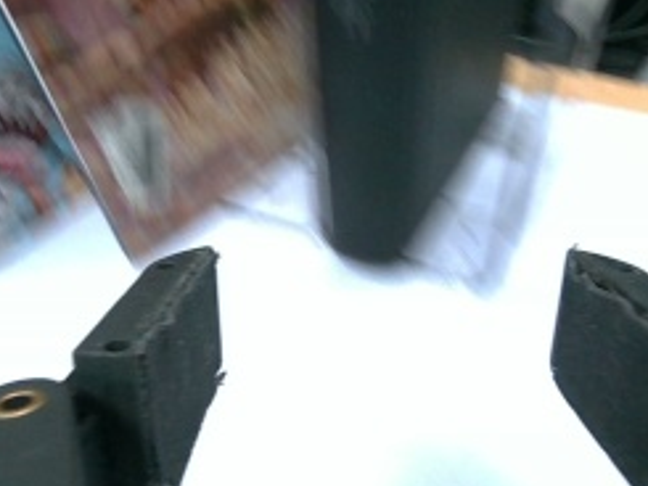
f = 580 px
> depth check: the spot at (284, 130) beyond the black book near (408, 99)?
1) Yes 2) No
1
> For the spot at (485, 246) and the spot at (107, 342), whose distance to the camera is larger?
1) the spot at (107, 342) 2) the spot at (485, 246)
2
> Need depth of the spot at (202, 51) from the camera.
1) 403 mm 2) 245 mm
2
